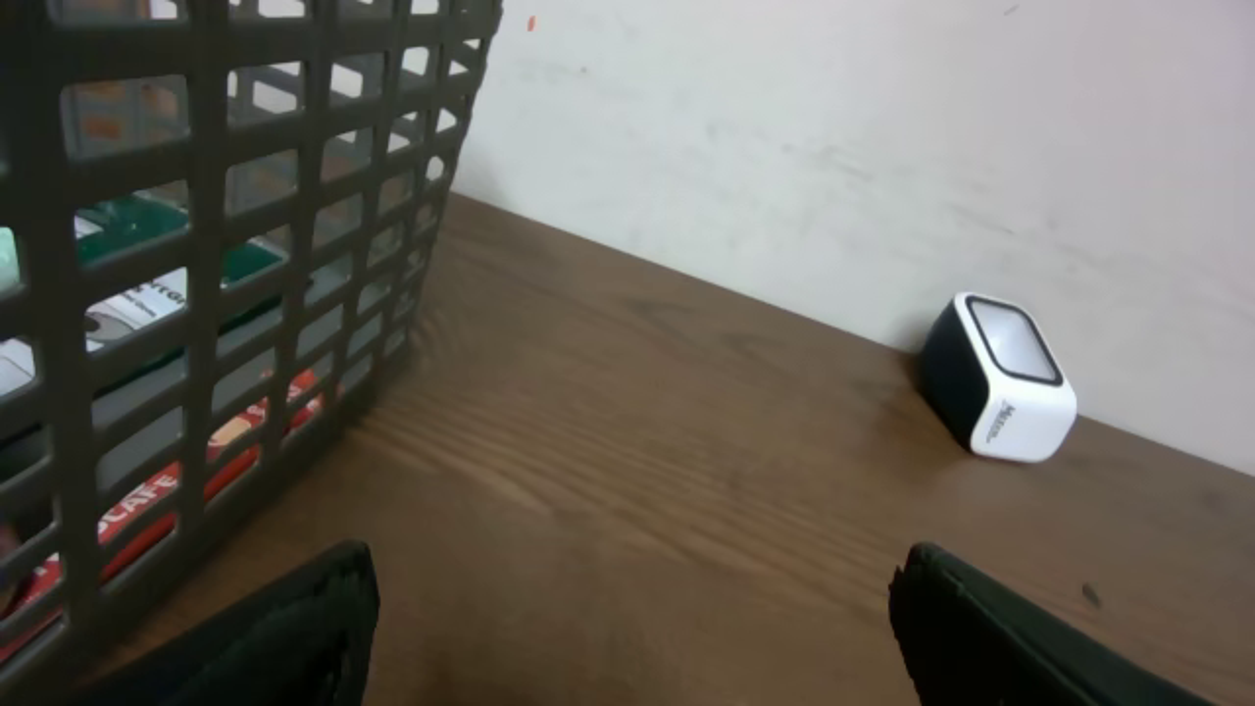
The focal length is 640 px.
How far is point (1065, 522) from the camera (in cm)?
45.4
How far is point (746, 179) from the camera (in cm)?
56.5
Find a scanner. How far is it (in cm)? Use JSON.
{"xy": [1001, 379], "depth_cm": 47.3}
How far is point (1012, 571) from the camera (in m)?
0.390
